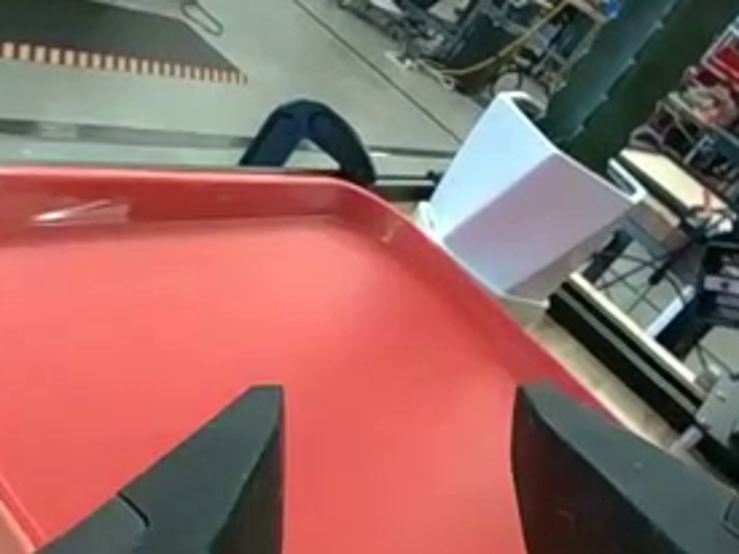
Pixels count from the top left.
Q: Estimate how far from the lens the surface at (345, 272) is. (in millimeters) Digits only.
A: 586
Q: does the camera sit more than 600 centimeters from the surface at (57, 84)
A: nope
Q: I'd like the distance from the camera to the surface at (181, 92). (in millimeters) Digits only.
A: 3114
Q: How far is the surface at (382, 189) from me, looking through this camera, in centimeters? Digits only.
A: 74.0
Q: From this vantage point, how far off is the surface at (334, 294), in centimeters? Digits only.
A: 55.1
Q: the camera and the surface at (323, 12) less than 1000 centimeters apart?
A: yep
